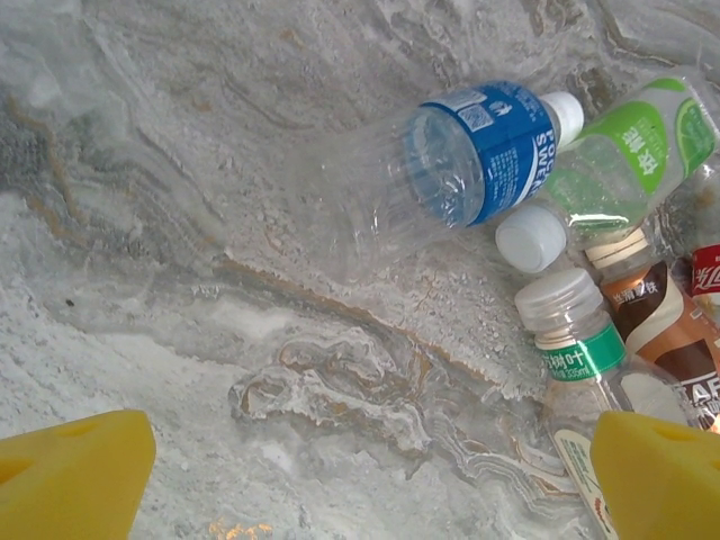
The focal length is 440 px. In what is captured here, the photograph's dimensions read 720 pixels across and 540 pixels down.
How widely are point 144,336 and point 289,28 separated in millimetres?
174

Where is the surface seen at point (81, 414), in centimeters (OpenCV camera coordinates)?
(-11.8, 6.0, 18.2)

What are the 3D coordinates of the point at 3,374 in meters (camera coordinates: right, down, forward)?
(-0.145, 0.041, 0.175)

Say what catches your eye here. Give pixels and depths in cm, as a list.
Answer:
- green-label bottle (630, 152): 22.5 cm
- blue-label bottle (450, 169): 18.4 cm
- white-capped bottle (579, 338): 21.5 cm

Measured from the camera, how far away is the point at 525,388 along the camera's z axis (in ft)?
0.83

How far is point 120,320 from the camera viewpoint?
0.19 metres

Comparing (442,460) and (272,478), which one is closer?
(272,478)

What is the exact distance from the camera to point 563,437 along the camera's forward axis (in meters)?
0.23

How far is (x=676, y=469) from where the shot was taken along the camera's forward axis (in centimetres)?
6.8

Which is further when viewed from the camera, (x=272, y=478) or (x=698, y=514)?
(x=272, y=478)

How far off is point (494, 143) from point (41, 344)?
20.8cm

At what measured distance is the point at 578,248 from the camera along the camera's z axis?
0.28 metres

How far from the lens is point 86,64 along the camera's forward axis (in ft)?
0.66

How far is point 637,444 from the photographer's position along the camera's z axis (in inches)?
3.06

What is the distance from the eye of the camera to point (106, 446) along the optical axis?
0.08 metres

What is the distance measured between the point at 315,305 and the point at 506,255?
0.345ft

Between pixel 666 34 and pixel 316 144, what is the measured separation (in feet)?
0.99

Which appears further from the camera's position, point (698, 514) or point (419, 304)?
point (419, 304)
